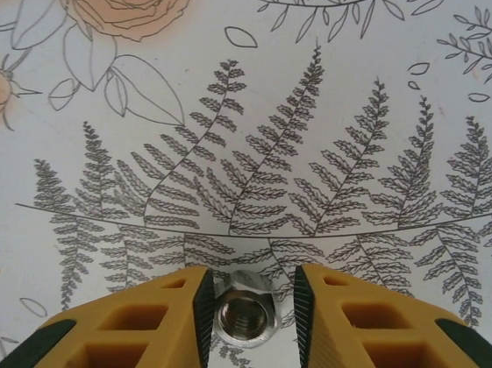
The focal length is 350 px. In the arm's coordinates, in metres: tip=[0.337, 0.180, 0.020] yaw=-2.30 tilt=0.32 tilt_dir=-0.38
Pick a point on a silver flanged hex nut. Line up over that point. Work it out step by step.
Silver flanged hex nut: at (246, 322)
Going straight down, the gripper lands at: (256, 273)
Gap right in the picture ≈ -0.003 m
Gap up in the picture ≈ -0.015 m
Picture right, in the arm's axes = (cos(yaw), sin(yaw)) = (cos(-2.30), sin(-2.30)) = (-0.666, -0.746)
Picture up, in the arm's axes = (-sin(yaw), cos(yaw)) = (0.746, -0.666)
Move = gap right · picture right + gap up · picture up = -0.003 · (-0.666, -0.746) + (-0.015) · (0.746, -0.666) = (-0.009, 0.012) m
Goal = tip + move = (0.337, 0.180) + (-0.009, 0.012) = (0.328, 0.192) m
Length of the move = √((-0.009)² + 0.012²) = 0.015 m
Already lined up (within 0.02 m)? 0.015 < 0.02, so yes
